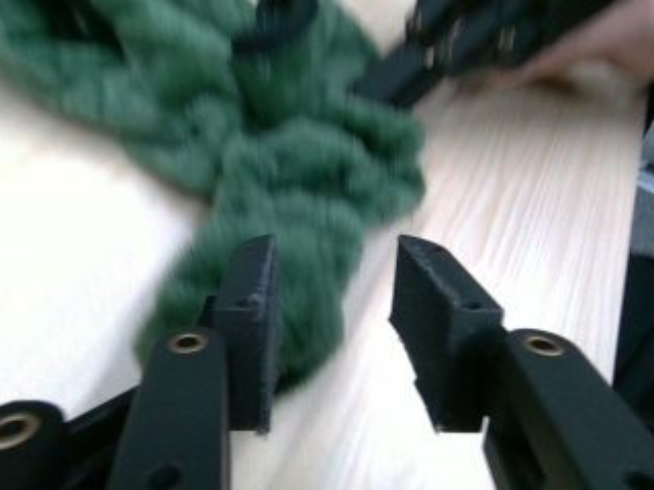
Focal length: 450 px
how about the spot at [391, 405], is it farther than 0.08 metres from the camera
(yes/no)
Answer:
Yes
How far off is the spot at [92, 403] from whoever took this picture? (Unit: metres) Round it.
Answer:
0.14 metres, roughly.
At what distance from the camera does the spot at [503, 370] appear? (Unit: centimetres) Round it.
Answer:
About 7 centimetres from the camera.
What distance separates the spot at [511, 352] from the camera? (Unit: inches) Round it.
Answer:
I'd estimate 3 inches.
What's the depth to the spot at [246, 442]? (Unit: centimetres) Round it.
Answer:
Approximately 15 centimetres.
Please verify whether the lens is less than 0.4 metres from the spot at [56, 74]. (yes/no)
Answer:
Yes
